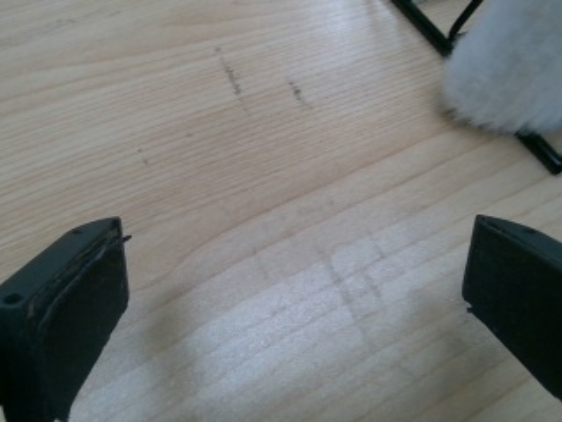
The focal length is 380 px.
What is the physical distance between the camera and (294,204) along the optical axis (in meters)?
0.129

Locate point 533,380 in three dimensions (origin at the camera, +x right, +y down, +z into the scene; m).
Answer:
(0.066, 0.045, 0.105)

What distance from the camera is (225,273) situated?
0.390 ft

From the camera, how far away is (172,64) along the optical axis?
15.9 centimetres

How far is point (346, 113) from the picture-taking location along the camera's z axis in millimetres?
146

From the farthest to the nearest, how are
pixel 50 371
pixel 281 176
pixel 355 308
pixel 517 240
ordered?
pixel 281 176, pixel 355 308, pixel 517 240, pixel 50 371

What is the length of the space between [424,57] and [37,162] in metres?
0.158

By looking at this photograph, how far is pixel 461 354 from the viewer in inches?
4.25

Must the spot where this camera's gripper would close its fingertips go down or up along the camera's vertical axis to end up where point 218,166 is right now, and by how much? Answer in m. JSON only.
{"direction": "up", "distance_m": 0.024}

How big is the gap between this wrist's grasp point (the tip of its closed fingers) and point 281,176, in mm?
28

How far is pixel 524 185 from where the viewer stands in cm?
13.1

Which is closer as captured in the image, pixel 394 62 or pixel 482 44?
pixel 482 44

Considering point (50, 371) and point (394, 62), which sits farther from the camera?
point (394, 62)

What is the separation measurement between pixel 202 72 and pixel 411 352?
12.8 centimetres

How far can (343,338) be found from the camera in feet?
0.361

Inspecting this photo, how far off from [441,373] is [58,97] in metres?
0.170

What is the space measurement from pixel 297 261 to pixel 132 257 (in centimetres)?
5.4

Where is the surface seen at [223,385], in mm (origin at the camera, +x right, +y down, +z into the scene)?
(-16, 48, 104)

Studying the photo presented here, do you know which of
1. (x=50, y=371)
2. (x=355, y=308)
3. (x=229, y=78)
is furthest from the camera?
(x=229, y=78)

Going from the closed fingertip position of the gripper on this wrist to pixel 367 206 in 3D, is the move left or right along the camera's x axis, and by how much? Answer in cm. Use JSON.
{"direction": "right", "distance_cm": 2.7}

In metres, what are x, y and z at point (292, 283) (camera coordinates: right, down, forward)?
(0.003, 0.022, 0.117)

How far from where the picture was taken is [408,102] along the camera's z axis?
14.8cm

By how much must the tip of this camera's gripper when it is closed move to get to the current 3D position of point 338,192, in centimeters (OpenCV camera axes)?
(1.8, -1.4, 1.7)

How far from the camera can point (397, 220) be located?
0.126 m

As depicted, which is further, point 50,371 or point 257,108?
point 257,108

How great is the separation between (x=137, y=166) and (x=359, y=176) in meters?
0.080
